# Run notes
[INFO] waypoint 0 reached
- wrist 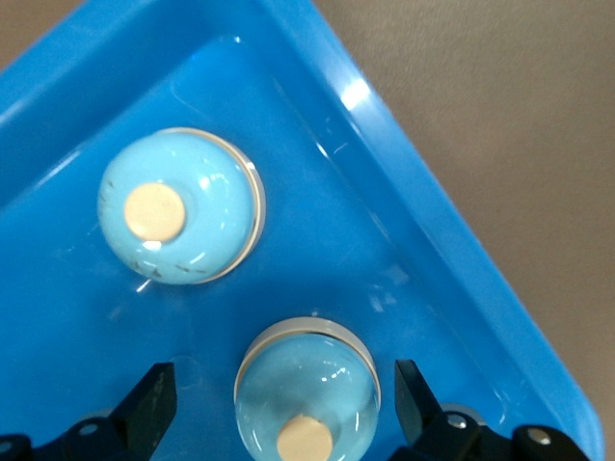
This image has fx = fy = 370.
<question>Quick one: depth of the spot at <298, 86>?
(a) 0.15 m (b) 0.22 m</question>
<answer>a</answer>
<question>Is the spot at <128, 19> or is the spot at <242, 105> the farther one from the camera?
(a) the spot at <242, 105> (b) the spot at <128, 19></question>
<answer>a</answer>
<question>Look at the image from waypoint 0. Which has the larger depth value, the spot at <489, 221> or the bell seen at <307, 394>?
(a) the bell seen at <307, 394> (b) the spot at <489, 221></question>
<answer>b</answer>
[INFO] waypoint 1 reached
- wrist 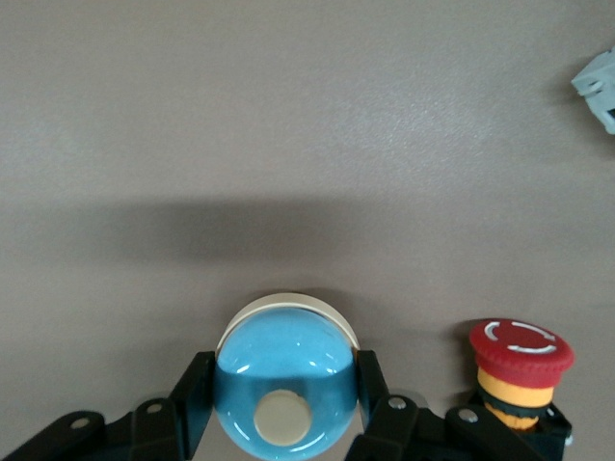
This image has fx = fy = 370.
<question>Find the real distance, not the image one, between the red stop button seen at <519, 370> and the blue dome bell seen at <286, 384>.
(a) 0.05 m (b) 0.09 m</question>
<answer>b</answer>
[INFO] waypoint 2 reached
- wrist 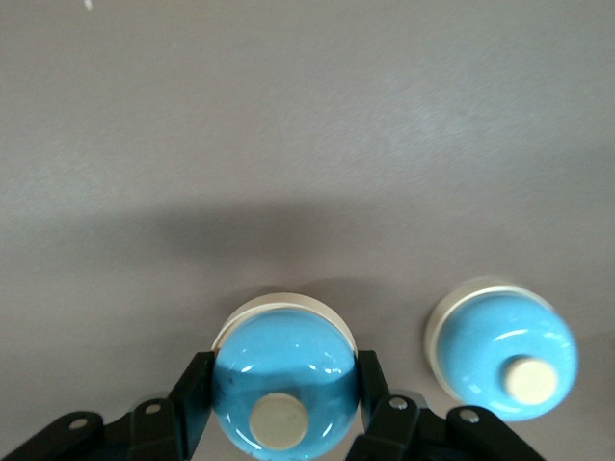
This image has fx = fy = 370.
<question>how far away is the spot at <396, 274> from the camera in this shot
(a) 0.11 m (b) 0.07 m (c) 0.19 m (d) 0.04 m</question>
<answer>c</answer>
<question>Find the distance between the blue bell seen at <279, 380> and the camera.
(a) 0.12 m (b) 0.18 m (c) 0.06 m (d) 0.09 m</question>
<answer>a</answer>
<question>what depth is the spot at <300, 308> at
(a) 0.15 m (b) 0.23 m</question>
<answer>a</answer>
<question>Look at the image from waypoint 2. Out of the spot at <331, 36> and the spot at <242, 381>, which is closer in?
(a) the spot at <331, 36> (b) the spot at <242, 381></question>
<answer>b</answer>
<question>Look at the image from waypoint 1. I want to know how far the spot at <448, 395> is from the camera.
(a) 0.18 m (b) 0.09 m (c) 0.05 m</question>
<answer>a</answer>
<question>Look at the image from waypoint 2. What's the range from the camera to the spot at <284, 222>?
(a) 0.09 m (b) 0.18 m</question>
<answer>b</answer>
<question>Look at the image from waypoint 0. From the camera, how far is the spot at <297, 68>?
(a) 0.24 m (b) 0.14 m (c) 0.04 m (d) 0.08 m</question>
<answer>b</answer>
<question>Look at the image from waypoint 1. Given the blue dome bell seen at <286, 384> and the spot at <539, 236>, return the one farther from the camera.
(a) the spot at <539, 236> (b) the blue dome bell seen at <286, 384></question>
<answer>a</answer>
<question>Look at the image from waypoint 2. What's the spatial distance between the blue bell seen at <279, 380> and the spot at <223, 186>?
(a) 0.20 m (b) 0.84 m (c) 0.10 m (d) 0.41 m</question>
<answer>c</answer>
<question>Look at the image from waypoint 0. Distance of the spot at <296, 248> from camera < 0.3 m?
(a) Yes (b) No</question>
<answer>a</answer>
